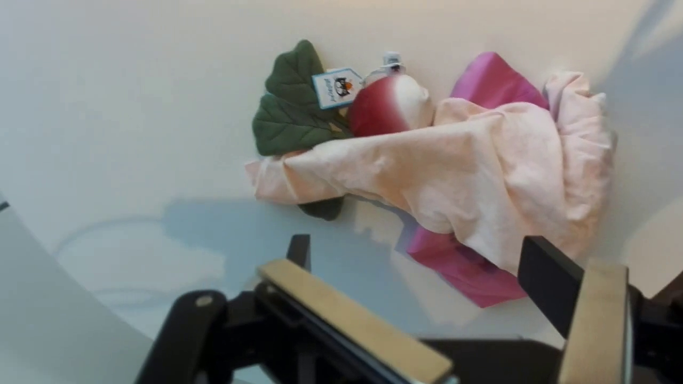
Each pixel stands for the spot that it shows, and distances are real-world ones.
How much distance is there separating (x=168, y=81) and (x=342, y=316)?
373mm

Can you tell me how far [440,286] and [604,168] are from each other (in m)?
0.23

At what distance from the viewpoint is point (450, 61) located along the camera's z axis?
39.8cm

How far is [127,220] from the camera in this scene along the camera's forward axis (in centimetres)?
44.6

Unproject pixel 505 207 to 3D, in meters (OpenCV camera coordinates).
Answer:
(0.145, 0.012, 0.352)

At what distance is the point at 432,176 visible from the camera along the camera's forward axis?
364 millimetres

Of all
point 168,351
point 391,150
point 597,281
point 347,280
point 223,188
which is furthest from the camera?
point 347,280

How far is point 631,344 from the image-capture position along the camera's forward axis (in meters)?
0.09

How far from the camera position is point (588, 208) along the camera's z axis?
0.35 metres

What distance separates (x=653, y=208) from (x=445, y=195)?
0.29 meters

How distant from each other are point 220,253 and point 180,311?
390 millimetres

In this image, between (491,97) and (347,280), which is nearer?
(491,97)

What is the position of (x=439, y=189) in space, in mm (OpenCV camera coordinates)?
(91, -5, 372)

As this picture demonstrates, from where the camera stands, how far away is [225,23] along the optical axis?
1.219 ft

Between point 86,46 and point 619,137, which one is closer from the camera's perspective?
point 86,46

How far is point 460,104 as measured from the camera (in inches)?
15.31

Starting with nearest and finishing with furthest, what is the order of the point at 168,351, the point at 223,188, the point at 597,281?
the point at 168,351
the point at 597,281
the point at 223,188

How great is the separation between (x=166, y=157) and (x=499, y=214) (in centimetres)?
34.3

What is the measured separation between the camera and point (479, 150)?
0.34 m

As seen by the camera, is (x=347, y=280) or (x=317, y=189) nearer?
(x=317, y=189)

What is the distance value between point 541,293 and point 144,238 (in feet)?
1.43

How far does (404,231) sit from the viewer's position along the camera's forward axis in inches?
18.46

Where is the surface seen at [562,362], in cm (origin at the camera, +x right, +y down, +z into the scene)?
(4.5, 3.5, 8.2)
